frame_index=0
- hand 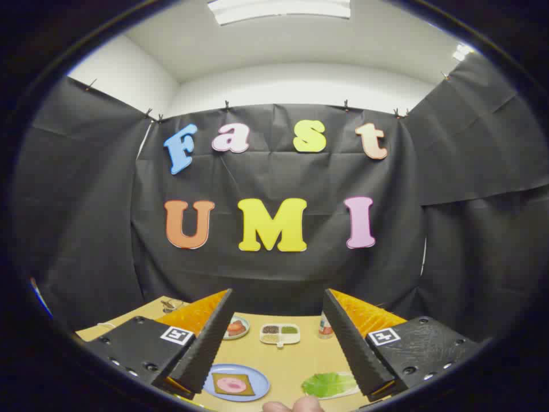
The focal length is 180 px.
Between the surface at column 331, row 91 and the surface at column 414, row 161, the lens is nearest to the surface at column 414, row 161.
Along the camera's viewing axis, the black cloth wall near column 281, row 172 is 0.930 m out.
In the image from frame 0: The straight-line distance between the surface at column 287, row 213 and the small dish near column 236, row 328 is 0.657 m.
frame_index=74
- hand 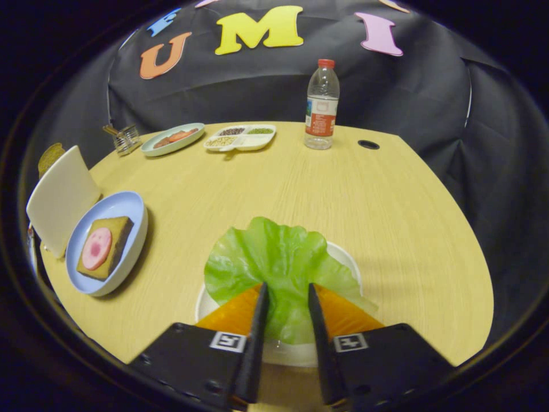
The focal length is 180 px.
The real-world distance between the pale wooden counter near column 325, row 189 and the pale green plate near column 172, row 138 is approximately 0.447 m.
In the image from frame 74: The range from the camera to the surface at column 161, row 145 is 0.424 m.
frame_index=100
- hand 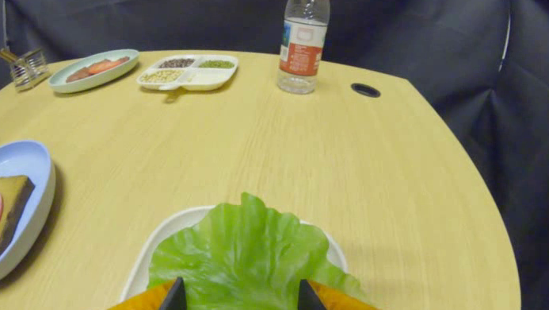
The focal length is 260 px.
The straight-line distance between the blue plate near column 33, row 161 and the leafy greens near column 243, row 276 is 0.263 m.
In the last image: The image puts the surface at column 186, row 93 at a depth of 0.359 m.
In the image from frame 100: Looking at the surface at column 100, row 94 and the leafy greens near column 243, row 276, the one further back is the surface at column 100, row 94.
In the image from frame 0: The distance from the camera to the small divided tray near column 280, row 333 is 0.542 m.
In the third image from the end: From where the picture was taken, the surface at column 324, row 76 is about 1.118 m away.
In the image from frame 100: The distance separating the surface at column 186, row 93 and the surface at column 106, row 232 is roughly 0.267 m.
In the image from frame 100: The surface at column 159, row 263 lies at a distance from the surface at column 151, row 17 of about 0.733 m.
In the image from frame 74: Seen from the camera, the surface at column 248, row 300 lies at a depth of 0.109 m.
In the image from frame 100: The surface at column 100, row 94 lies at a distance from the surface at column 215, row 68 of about 0.208 m.
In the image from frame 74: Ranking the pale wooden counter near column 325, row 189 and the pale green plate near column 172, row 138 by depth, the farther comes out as the pale green plate.
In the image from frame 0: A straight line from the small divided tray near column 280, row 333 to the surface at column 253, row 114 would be 1.308 m long.
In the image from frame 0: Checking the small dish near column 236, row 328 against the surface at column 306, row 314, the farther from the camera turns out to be the surface at column 306, row 314.
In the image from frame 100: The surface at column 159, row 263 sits 0.135 m from the camera.
